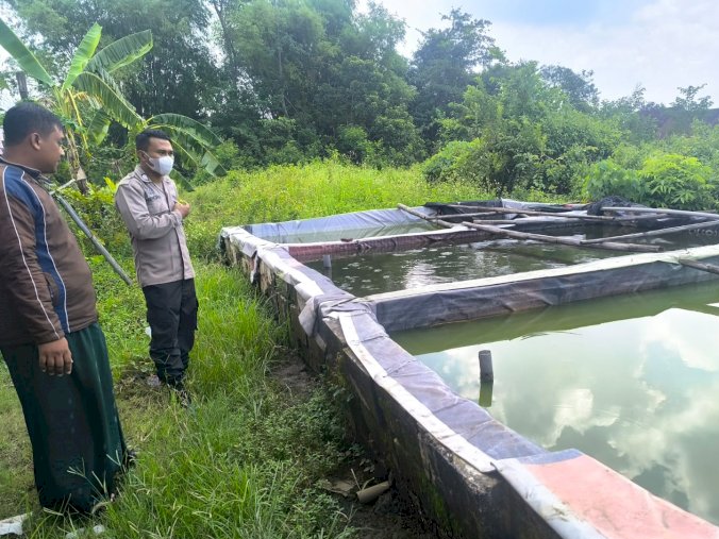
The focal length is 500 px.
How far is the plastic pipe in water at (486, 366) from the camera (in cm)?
288.5
